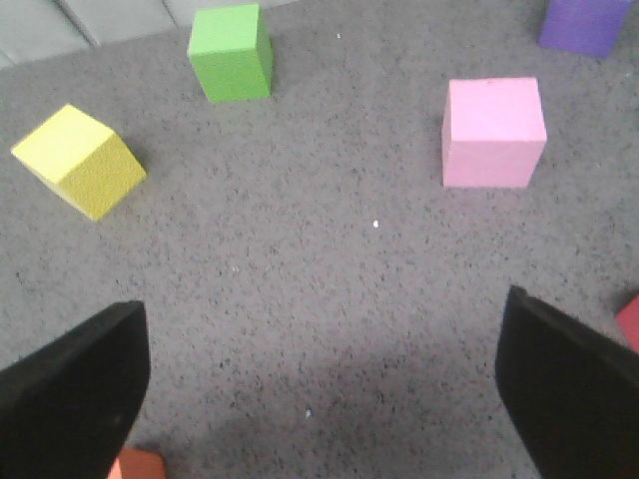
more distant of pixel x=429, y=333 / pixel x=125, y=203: pixel x=125, y=203
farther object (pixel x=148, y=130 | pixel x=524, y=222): pixel x=148, y=130
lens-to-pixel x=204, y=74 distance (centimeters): 44.0
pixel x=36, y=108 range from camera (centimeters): 50.3
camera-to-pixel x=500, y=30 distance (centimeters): 47.3
